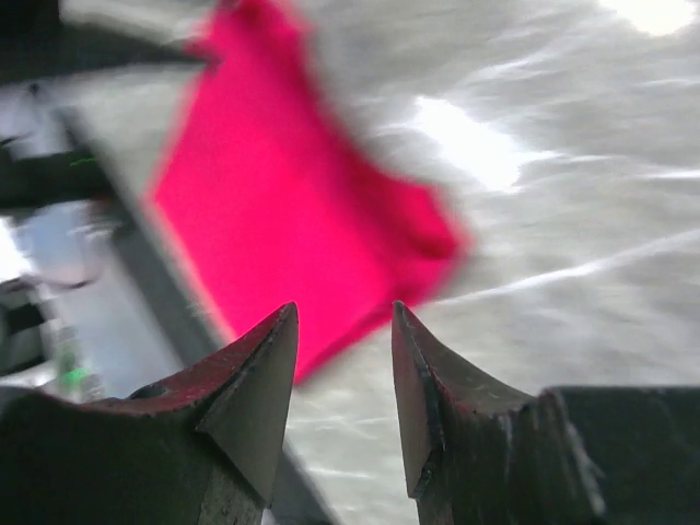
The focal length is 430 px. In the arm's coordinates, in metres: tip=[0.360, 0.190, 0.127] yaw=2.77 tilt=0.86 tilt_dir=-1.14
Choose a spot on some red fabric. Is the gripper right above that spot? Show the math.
Red fabric: pixel (280, 216)
Where the gripper would land: (485, 242)
Offset right in the picture: about -0.149 m
Offset up in the picture: about -0.003 m
Picture right, in the arm's axes = (cos(yaw), sin(yaw)) = (cos(2.77), sin(2.77)) = (-0.932, 0.363)
Picture up, in the arm's axes = (-sin(yaw), cos(yaw)) = (-0.363, -0.932)
Move = offset right * picture right + offset up * picture up = -0.149 * (-0.932, 0.363) + (-0.003) * (-0.363, -0.932) = (0.140, -0.051) m
Goal = tip + move = (0.360, 0.190) + (0.140, -0.051) = (0.500, 0.139) m
Length of the move = sqrt(0.140^2 + (-0.051)^2) = 0.149 m
Lined up (within 0.02 m)? 0.149 >= 0.02, so no
